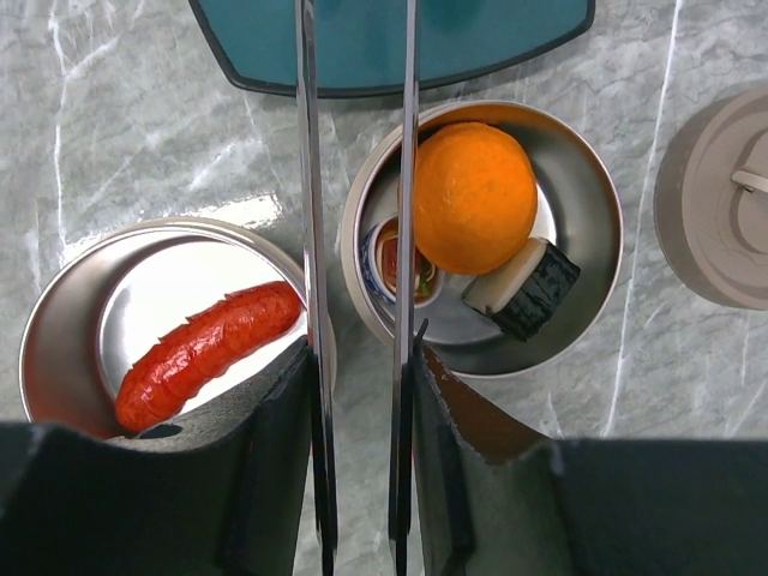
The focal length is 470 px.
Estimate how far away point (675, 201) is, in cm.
23.4
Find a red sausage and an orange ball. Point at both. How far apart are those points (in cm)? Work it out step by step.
Red sausage: pixel (196, 353), depth ≈ 19.2 cm
Orange ball: pixel (475, 203), depth ≈ 17.9 cm
Offset in the image plane ≈ 12.7 cm
Depth offset = 19.2 − 17.9 = 1.3 cm
Straight-line distance = √(offset in the image plane² + depth offset²) = √(12.7² + 1.3²) = 12.8 cm
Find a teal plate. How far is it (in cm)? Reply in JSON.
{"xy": [473, 39], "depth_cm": 21.3}
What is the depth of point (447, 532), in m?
0.063
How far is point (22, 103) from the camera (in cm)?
20.8
